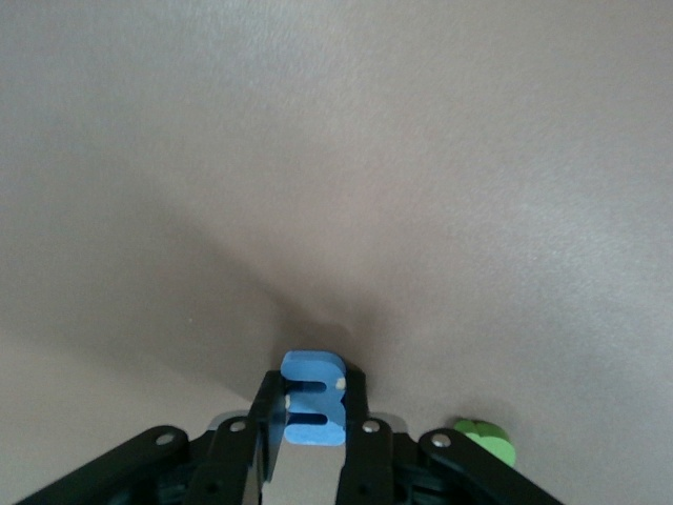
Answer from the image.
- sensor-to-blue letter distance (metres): 0.157
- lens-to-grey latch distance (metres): not in frame
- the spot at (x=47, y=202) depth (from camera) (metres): 0.147
